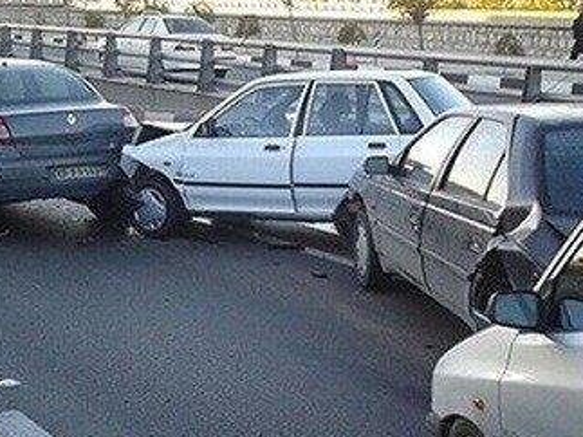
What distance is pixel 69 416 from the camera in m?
5.10

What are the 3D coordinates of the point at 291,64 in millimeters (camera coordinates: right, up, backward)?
(3, 2031, -14849)

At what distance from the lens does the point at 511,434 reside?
334 centimetres

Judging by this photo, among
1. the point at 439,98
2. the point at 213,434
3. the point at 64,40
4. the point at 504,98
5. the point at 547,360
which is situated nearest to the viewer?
the point at 547,360

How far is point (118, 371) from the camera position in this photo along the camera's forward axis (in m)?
5.69

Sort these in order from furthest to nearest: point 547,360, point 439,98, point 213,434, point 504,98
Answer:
point 504,98
point 439,98
point 213,434
point 547,360

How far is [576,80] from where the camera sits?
8.69 meters

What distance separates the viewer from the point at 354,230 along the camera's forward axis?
7.29m

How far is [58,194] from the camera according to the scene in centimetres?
883

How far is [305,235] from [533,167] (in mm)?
3934

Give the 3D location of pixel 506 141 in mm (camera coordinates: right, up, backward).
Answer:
(1001, 358, -5199)

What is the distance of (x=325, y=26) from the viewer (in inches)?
400

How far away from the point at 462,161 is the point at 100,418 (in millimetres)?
2163

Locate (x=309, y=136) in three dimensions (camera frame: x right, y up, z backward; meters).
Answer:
(0.13, 0.59, -8.13)

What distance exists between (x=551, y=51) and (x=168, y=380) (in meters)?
5.51

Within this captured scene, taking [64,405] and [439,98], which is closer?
[64,405]

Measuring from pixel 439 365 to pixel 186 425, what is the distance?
4.76 ft

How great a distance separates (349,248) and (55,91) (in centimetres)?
286

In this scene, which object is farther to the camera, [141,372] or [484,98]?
[484,98]

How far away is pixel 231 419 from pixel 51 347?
1555 mm

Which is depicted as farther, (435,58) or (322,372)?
(435,58)

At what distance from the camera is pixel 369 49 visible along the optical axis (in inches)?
467

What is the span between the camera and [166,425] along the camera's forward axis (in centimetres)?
494
